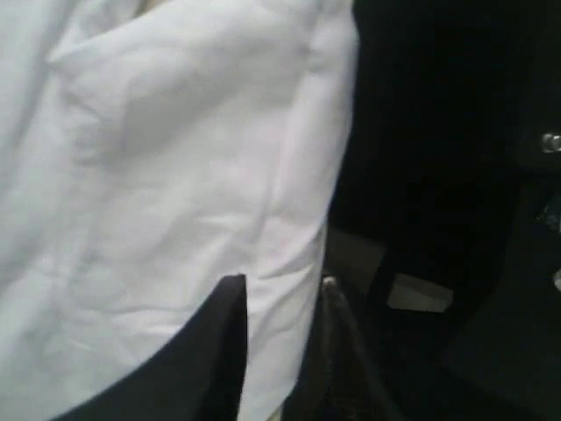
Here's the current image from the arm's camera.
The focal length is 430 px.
Question: Pixel x=243, y=312 and pixel x=309, y=236: which is further from the camera? Answer in a sentence.
Answer: The more distant is pixel x=309, y=236.

Question: From where the camera stands, is pixel x=47, y=57 or pixel x=495, y=301 closer? Answer in a sentence.
Answer: Pixel x=47, y=57 is the nearer one.

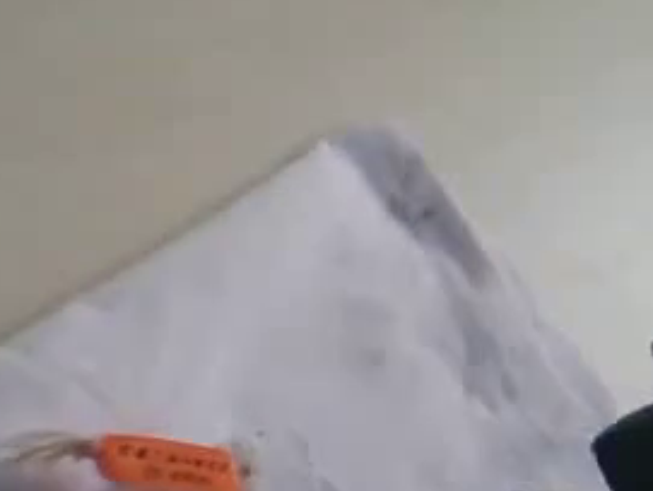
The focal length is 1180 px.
Question: Pixel x=266, y=333 and pixel x=572, y=148: which is further from the camera? Answer in a sentence.
Answer: The more distant is pixel x=572, y=148.

Question: From where the camera stands, is pixel x=126, y=3 or pixel x=78, y=417 closer? Answer in a sentence.
Answer: Pixel x=78, y=417 is the nearer one.

